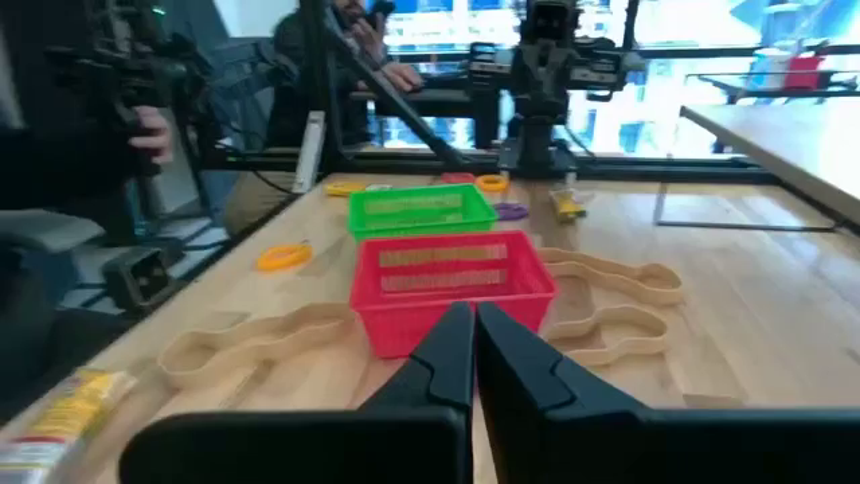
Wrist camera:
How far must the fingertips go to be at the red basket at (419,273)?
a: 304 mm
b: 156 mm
a

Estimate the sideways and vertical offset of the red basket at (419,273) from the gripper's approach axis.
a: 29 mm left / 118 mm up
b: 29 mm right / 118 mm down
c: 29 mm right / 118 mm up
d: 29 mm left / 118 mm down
d

